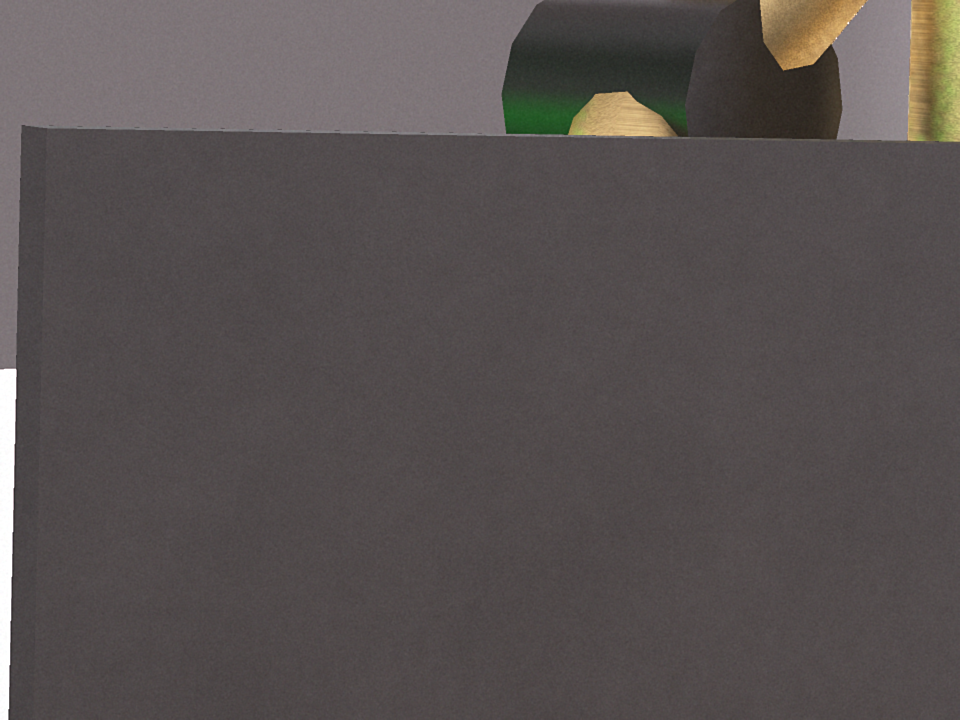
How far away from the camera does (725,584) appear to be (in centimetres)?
112.3

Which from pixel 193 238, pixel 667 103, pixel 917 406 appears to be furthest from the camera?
pixel 667 103

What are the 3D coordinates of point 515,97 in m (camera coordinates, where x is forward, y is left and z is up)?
(1.508, -0.016, 0.119)

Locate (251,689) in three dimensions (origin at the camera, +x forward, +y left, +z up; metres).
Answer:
(1.038, 0.071, -0.103)

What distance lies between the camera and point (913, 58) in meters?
1.481

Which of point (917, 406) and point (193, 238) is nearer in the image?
point (193, 238)

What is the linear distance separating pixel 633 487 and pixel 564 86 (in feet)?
1.377

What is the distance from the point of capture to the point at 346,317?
3.414 feet

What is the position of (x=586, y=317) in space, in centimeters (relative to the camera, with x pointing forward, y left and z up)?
(108.5, -3.5, 1.4)

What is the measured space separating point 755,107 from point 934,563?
1.153 feet

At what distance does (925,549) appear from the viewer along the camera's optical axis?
1164 mm

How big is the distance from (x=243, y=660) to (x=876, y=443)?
24.8cm

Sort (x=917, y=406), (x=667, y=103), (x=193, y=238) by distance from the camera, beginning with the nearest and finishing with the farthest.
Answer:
(x=193, y=238), (x=917, y=406), (x=667, y=103)

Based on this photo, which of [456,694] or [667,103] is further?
[667,103]

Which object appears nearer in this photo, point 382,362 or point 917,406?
point 382,362

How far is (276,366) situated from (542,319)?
0.096 meters

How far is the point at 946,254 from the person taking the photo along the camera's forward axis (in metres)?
1.155

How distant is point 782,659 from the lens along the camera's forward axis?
1139mm

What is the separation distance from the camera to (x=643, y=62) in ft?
4.774

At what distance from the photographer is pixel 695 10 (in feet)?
4.767

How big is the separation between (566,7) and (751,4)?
9.6 cm

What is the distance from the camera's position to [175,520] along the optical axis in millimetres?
1019

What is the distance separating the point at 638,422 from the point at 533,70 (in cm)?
43.2
